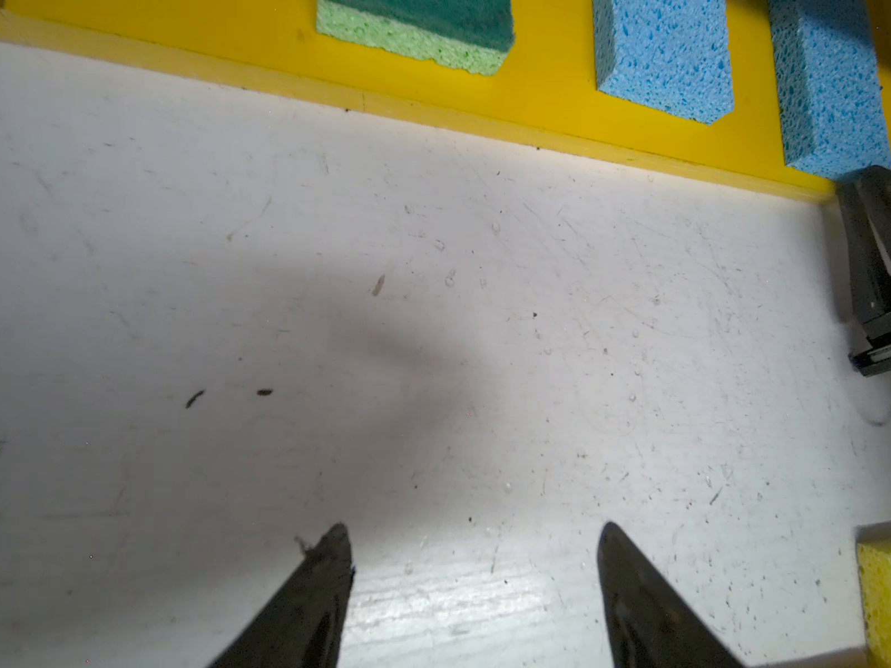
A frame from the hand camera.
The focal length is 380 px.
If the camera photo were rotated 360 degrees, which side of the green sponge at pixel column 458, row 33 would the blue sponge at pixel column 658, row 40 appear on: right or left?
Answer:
right
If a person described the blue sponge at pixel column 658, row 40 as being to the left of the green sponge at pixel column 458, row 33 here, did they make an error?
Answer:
yes
